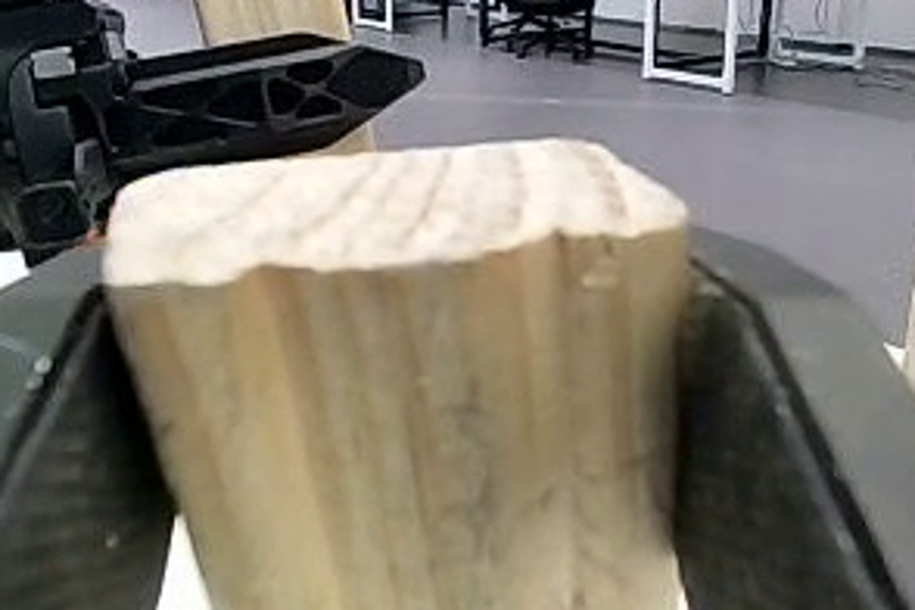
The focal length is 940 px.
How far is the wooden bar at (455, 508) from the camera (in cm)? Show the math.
Physical size: about 4.1 cm
Endpoints: (182, 508), (667, 508)
Apparent size = 667 - 182 = 485 px
Distance = focal length * physical size / apparent size = 940 * 4.1 / 485 = 7.9 cm
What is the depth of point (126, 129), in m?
0.221
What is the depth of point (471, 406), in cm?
7.5
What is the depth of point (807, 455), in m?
0.061
